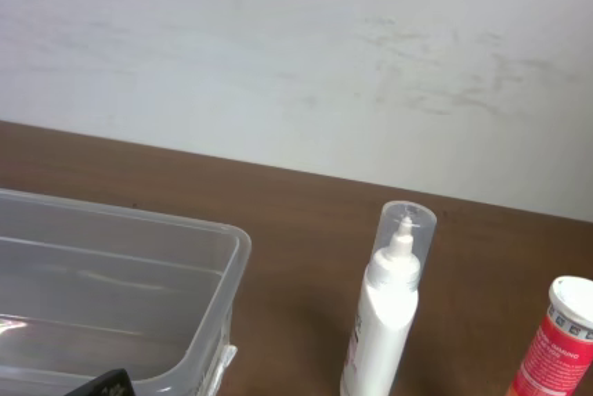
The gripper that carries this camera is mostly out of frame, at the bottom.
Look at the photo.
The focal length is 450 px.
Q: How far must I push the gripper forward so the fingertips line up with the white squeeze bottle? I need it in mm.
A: 130
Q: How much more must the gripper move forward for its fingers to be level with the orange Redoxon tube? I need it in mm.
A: 90
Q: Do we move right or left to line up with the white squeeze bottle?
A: right
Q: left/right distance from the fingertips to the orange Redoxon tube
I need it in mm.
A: right 104
